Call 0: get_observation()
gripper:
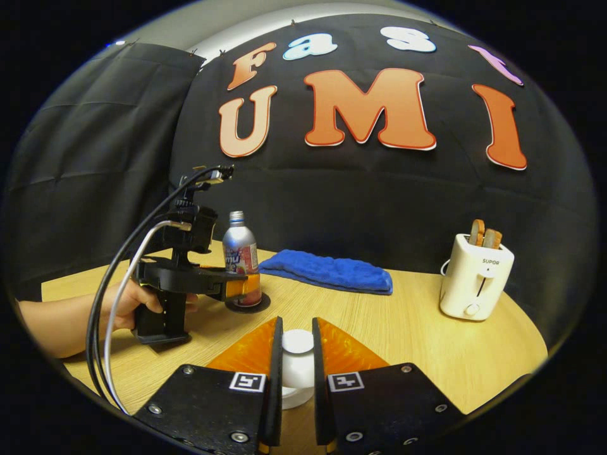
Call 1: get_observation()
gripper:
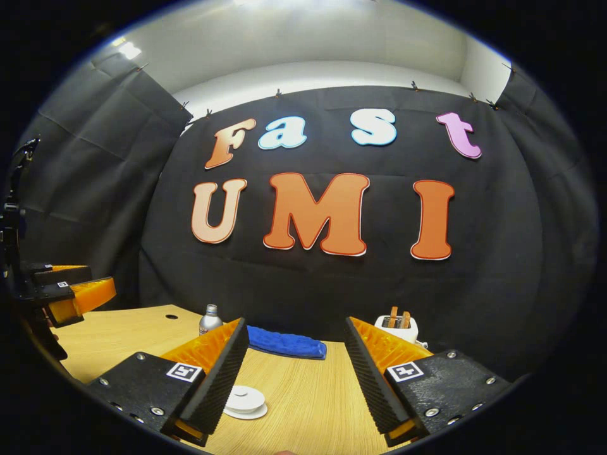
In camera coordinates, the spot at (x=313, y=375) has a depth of 385 millimetres.
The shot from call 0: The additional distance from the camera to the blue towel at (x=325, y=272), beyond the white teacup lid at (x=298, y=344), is 363 millimetres.
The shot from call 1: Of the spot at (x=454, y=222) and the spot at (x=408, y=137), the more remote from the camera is the spot at (x=408, y=137).
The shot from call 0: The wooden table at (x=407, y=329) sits 271 millimetres from the camera.
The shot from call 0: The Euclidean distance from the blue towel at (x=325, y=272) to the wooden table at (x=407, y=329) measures 248 millimetres.
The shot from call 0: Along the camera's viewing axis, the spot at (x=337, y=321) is 312 millimetres out.
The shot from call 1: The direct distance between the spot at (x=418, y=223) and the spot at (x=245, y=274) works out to 636 millimetres.
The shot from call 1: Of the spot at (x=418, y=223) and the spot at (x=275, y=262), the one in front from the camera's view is the spot at (x=418, y=223).
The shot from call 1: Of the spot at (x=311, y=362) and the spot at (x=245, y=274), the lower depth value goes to the spot at (x=311, y=362).
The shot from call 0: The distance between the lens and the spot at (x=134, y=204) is 669 millimetres.
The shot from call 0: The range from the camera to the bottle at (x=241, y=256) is 299 millimetres.
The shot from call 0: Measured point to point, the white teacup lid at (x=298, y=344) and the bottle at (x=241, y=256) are 217 millimetres apart.
